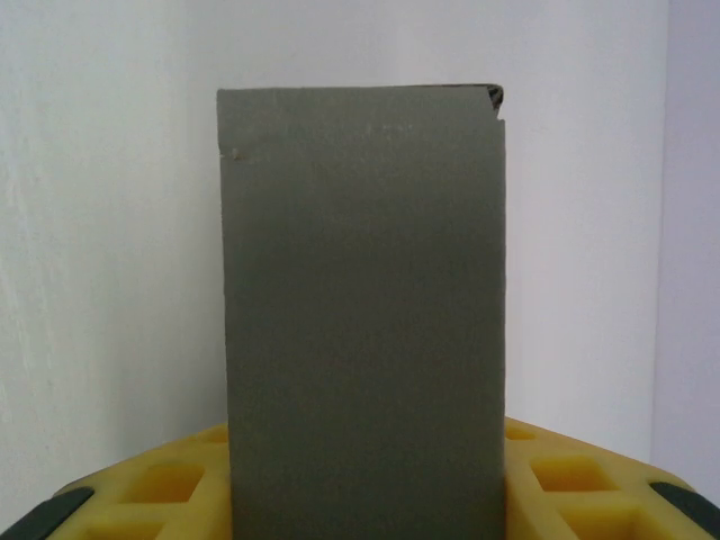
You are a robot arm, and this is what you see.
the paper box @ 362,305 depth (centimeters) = 6.4
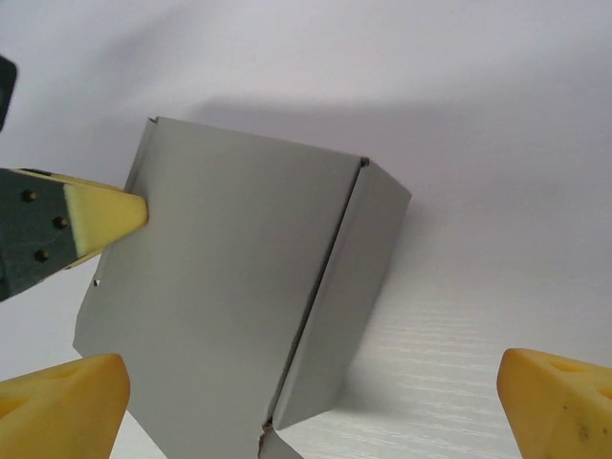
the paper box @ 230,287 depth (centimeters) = 14.8
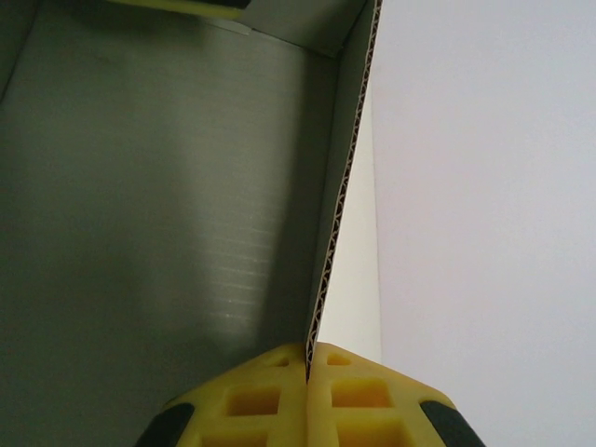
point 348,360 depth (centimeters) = 7.9
